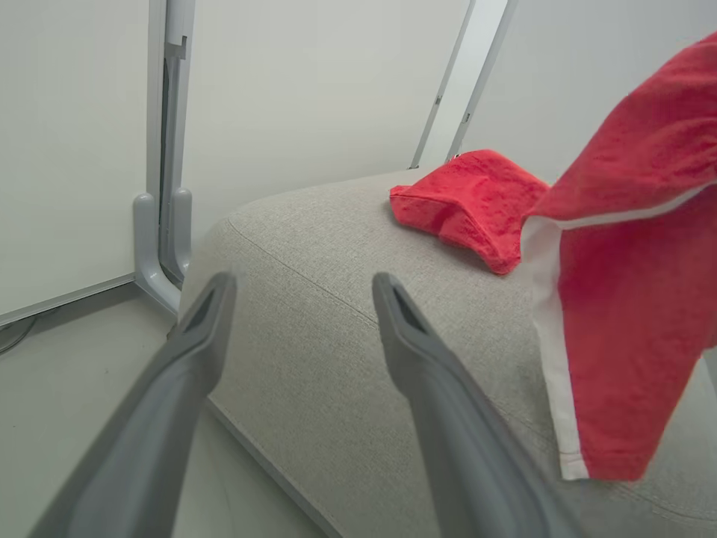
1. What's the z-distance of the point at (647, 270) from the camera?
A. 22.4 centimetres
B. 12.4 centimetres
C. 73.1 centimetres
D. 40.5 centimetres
A
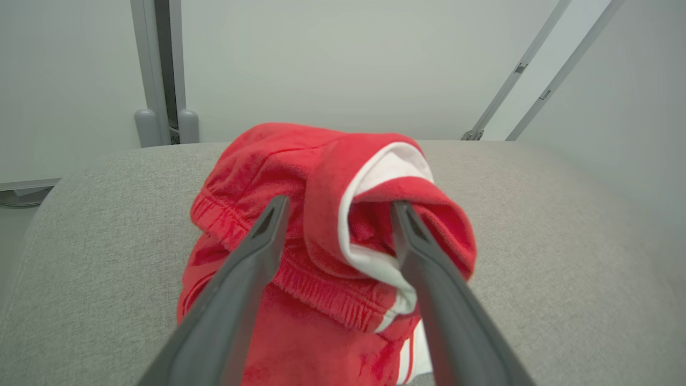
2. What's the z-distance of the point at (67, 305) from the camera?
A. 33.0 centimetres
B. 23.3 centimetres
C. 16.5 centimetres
C
